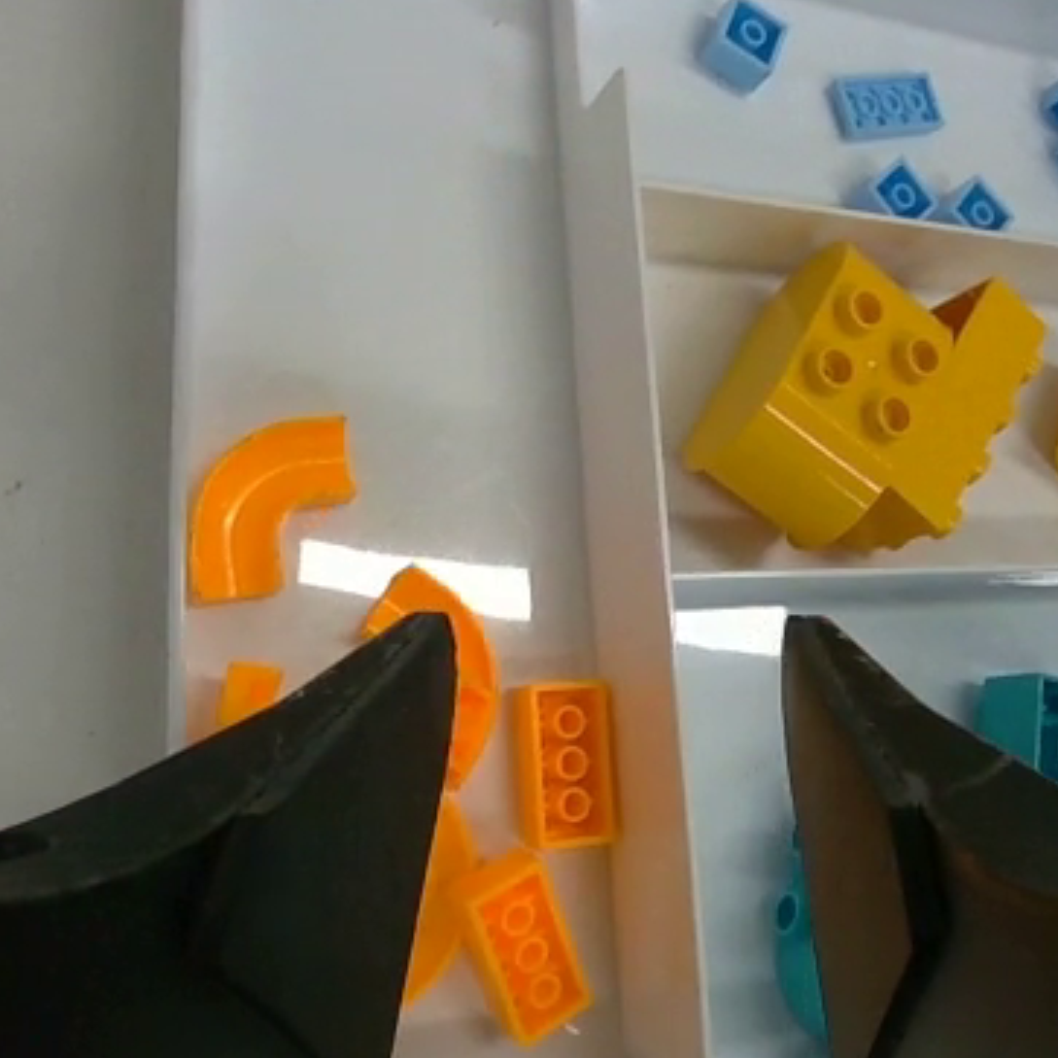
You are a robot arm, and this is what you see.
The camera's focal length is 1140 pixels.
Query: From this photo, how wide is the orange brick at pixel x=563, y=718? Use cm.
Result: 1.9 centimetres
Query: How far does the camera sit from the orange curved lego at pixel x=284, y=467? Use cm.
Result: 21.3 centimetres
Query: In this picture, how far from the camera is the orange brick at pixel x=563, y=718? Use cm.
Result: 22.8 centimetres
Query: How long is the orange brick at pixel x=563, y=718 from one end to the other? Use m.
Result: 0.032 metres
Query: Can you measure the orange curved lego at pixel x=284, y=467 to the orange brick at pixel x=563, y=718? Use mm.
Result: 72 millimetres
